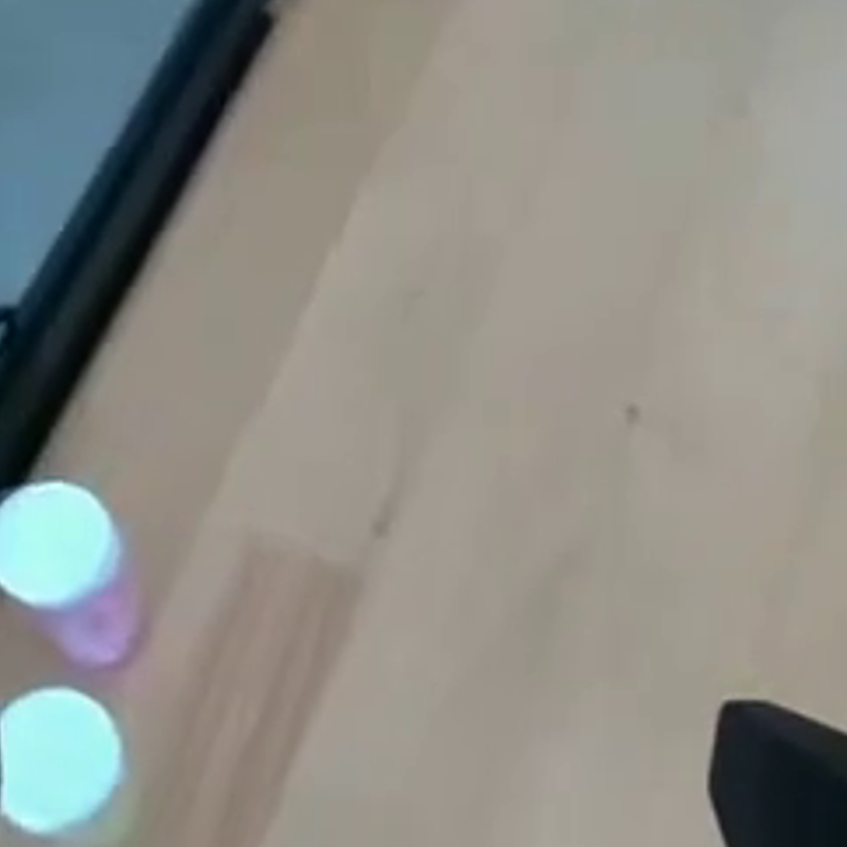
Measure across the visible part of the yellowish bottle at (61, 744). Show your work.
Actual span ≈ 2.8 cm
Edge pixels: (59, 687), (65, 834)
Apparent span = √((65 − 59)² + (834 − 687)²) = 147 px
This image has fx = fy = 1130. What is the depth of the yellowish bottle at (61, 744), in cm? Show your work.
Depth = focal length × actual span ÷ apparent span = 1130 × 2.8 ÷ 147 = 21.5 cm
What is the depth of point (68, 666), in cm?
29.0
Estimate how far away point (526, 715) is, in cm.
27.8
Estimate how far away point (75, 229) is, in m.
0.335
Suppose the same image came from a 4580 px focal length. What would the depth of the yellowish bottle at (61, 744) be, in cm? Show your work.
Depth = focal length × actual span ÷ apparent span = 4580 × 2.8 ÷ 147 = 87.2 cm
